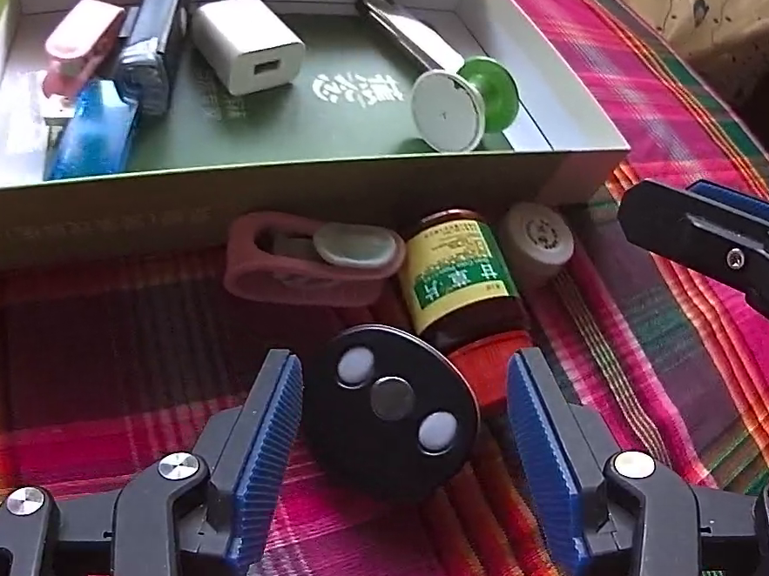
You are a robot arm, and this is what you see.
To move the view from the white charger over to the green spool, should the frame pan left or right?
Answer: right
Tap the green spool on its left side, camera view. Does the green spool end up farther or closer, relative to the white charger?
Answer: farther
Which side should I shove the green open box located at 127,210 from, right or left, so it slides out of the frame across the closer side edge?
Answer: right
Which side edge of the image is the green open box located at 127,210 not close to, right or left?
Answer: right
